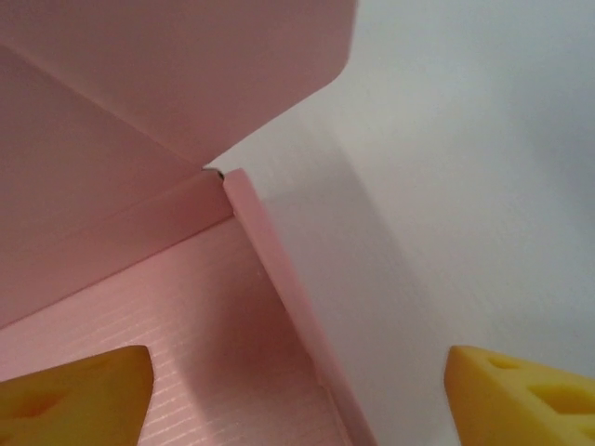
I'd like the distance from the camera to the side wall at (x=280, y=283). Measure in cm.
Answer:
12.0 cm
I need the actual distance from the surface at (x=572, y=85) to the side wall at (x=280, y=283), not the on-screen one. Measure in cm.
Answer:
11.7 cm
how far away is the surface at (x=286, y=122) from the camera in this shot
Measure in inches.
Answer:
4.9 in
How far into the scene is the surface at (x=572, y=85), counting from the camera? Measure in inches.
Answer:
4.7 in
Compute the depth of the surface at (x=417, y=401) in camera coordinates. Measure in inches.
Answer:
4.5 in
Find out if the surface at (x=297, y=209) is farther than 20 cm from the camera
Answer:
no
